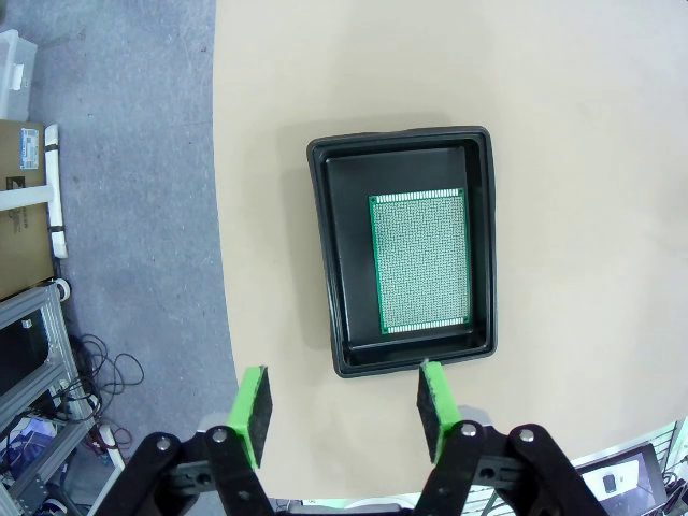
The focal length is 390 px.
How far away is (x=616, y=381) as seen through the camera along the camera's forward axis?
364mm

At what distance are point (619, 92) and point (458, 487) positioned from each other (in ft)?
1.285

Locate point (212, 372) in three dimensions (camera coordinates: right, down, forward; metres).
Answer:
(-0.475, 0.392, 1.300)

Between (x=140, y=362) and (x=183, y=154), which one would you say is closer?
(x=183, y=154)

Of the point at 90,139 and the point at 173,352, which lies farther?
the point at 173,352

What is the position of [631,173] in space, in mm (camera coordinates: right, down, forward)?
(289, -90, 308)

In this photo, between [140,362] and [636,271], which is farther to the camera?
[140,362]

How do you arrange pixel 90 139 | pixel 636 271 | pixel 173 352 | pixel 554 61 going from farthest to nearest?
pixel 173 352 > pixel 90 139 > pixel 636 271 > pixel 554 61

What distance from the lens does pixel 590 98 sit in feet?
0.954

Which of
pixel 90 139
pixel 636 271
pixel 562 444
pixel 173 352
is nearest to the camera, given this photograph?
pixel 636 271

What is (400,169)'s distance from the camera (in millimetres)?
299

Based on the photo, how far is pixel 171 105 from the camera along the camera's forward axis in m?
1.076

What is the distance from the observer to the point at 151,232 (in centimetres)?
117.2

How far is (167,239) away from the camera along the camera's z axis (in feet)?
3.871

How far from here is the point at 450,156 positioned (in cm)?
29.7

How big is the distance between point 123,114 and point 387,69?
1.149 metres

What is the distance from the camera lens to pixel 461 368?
0.348 metres

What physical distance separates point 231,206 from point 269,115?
0.080 meters

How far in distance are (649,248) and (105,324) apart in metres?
1.548

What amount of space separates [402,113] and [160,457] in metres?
0.283

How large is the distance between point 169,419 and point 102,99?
4.012 feet

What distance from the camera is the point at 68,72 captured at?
1.012 metres

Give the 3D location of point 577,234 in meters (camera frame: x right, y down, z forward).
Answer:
(0.220, -0.027, 0.321)
